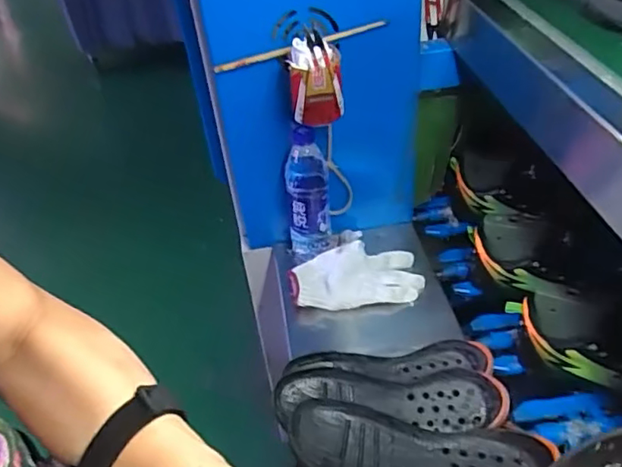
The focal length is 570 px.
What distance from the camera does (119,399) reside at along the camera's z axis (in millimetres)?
367

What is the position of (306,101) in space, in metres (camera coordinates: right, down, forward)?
(-0.005, -0.166, 0.701)

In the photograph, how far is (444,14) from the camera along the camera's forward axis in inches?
29.41

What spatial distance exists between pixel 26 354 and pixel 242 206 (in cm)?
58.6

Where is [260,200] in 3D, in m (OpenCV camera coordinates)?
(-0.083, -0.056, 0.931)

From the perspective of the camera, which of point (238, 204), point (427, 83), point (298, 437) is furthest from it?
point (238, 204)

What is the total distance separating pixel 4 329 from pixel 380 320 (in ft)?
2.009

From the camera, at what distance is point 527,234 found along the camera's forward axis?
2.571 feet

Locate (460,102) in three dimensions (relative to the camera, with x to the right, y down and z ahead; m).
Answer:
(0.226, -0.198, 0.848)

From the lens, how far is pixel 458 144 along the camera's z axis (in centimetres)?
91.2

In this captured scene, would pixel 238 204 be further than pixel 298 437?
Yes

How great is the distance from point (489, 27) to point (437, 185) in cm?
38.0

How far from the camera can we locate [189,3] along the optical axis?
73.6 cm

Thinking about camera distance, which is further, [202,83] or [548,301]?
[202,83]

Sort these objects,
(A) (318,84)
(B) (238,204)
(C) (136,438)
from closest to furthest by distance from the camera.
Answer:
1. (C) (136,438)
2. (A) (318,84)
3. (B) (238,204)

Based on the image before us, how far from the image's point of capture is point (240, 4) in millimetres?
1066

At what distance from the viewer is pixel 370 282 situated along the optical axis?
82.4cm

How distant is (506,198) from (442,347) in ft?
1.009

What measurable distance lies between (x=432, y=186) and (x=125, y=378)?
0.722 m

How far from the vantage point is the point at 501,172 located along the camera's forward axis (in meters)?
0.908

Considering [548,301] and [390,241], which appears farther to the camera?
[390,241]

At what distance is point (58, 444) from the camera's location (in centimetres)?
36.6

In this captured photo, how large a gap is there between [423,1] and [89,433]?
646mm
